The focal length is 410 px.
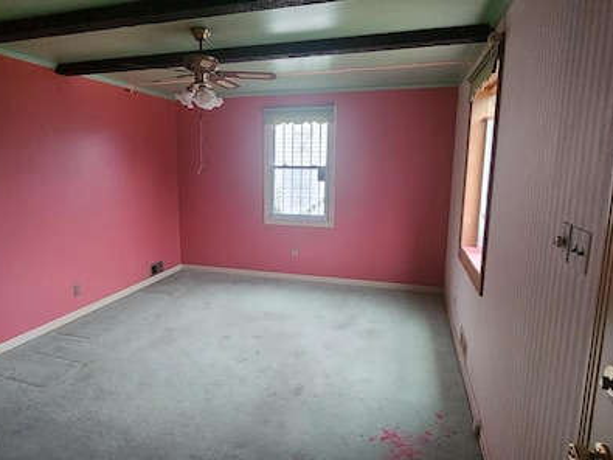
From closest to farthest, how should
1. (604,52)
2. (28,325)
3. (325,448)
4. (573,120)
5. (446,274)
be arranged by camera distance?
1. (604,52)
2. (573,120)
3. (325,448)
4. (28,325)
5. (446,274)

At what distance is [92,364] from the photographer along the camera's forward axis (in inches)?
110

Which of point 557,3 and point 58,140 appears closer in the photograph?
point 557,3

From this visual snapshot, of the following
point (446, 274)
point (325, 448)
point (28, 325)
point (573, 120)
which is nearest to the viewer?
point (573, 120)

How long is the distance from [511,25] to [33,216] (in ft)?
11.5

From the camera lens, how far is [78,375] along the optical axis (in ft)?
8.66

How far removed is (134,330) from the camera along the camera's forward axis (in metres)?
3.41

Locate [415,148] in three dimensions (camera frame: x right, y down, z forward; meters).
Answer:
(1.13, -0.86, 4.42)

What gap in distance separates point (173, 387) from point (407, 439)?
143cm

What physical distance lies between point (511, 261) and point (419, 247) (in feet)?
9.39

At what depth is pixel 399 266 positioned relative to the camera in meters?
4.69

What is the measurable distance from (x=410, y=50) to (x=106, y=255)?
3.35 metres

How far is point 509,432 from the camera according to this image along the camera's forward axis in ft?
5.32

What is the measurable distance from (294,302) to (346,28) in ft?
8.56

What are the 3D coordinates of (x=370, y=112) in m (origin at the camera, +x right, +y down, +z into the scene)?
(0.67, -1.26, 4.47)

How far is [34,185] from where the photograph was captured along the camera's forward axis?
3.15 m

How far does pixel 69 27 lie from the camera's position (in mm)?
2185

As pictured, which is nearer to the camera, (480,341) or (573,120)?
(573,120)

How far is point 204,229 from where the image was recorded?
17.1ft

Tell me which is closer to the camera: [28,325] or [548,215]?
[548,215]

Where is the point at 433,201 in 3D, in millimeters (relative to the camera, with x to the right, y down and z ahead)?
(1338, -306, 4473)

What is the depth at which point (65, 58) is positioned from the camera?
309 centimetres

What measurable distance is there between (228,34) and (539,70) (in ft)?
6.27
